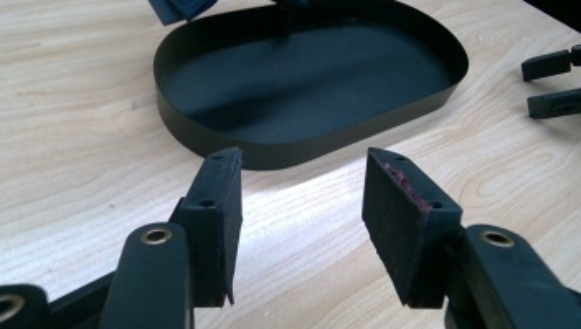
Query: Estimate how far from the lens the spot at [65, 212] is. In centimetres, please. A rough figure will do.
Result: 20 cm
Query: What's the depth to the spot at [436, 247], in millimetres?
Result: 75 mm
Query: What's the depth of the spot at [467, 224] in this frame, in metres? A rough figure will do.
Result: 0.26 m
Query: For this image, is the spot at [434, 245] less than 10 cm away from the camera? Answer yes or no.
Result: Yes
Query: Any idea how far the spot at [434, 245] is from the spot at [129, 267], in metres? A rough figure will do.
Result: 0.06 m
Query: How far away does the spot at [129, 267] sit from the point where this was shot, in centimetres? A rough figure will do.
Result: 6 cm
